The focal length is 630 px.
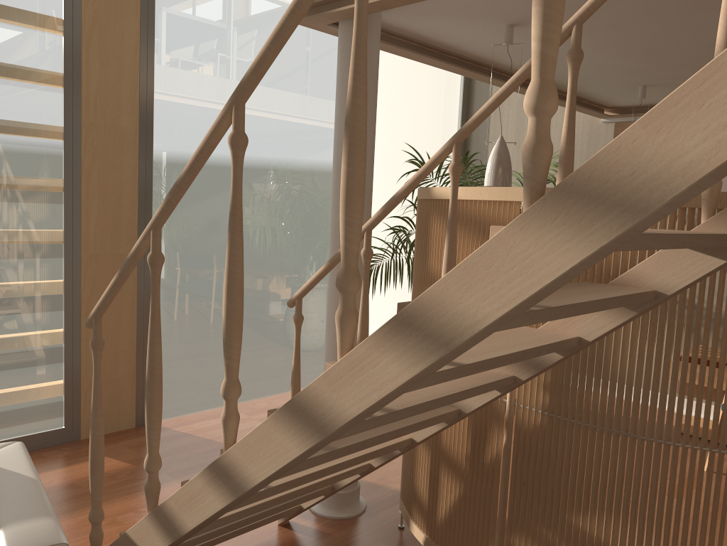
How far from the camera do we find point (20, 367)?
12.0 feet

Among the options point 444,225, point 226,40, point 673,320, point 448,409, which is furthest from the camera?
point 226,40

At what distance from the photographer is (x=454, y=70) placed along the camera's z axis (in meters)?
3.88

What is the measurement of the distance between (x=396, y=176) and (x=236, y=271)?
4355mm

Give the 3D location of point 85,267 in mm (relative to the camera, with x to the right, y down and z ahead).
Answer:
(-1707, -33, 3867)

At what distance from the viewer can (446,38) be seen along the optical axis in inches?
135

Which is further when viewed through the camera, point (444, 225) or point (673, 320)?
point (444, 225)

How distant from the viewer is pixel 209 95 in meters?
4.36

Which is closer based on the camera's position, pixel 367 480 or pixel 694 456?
pixel 694 456

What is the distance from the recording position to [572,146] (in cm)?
194

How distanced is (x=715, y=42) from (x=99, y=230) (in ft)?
11.9

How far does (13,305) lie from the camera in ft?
11.8

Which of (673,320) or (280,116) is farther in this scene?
(280,116)

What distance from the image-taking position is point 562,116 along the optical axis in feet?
18.9

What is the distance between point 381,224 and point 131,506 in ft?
10.9

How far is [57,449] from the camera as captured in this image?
3791 mm

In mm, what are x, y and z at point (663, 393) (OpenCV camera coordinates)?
(935, 375, 1963)

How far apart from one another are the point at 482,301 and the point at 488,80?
3381 millimetres

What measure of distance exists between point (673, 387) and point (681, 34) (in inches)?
81.1

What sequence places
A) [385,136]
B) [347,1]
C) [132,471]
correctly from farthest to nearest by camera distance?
[385,136] > [132,471] > [347,1]

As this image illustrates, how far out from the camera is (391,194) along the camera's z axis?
19.0ft

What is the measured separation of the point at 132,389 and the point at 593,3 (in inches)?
140

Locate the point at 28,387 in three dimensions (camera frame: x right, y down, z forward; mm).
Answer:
(-1973, 670, 3704)
